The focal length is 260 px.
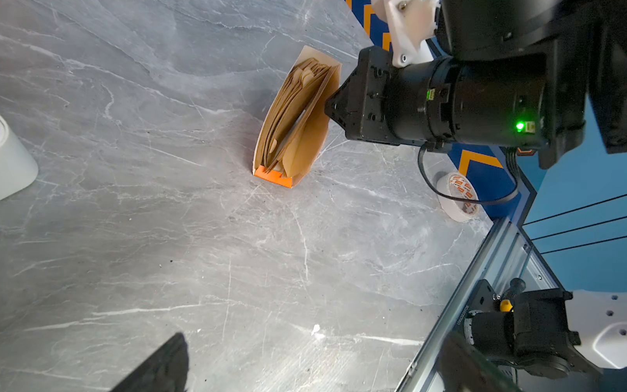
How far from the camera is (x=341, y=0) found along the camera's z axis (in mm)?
610

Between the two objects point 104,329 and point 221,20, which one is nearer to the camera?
point 104,329

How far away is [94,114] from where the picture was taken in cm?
28.1

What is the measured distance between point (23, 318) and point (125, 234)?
87 mm

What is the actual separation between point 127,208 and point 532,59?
1.108ft

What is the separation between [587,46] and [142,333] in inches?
14.03

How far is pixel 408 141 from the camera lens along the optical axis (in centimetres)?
23.4

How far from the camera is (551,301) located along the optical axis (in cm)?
33.1

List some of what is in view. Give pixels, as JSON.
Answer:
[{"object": "tape roll", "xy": [458, 191]}]

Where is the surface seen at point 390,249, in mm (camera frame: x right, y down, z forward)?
(119, 78, 404)

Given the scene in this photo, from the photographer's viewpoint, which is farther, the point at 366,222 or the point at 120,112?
the point at 366,222

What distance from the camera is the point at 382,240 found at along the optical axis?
15.88 inches

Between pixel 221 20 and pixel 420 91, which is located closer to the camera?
pixel 420 91

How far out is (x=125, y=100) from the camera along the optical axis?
30.1 centimetres

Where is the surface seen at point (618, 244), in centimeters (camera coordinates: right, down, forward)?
(58.3, 8.7, 49.4)

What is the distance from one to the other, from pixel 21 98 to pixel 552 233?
873mm

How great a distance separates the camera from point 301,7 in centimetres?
52.6

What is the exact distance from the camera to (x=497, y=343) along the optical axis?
1.187 ft
